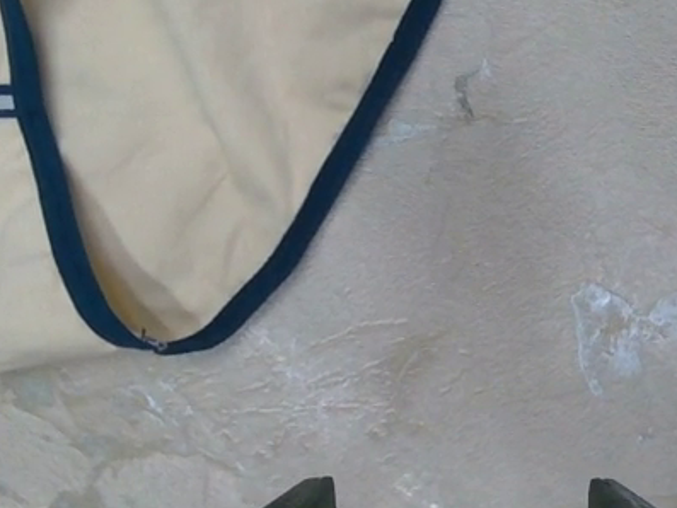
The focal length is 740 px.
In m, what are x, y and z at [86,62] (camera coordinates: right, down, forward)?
(-0.065, -0.050, 0.214)

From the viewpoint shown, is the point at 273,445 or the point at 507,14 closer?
the point at 507,14

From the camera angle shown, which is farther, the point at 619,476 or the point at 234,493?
the point at 234,493

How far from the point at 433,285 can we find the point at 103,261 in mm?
92

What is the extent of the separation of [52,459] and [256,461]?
6.1 cm

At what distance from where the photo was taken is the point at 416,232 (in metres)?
0.21

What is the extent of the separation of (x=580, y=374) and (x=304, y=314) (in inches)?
3.18

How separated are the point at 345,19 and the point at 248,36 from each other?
2.6 centimetres

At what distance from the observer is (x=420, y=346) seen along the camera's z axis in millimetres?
210

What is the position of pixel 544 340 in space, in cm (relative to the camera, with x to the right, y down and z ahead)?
(5.9, 2.4, 20.4)

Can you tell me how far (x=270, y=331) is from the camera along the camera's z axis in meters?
0.22

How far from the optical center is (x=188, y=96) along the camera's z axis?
8.29 inches

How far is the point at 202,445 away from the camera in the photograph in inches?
8.86

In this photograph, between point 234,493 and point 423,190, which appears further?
point 234,493

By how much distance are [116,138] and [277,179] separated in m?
0.04

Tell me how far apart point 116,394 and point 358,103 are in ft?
0.36

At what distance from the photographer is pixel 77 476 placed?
0.23 meters

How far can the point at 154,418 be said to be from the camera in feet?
0.74

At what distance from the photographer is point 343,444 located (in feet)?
0.71

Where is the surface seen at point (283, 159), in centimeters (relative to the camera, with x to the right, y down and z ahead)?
(-1.4, -2.5, 20.9)

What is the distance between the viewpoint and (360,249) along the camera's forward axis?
8.23 inches
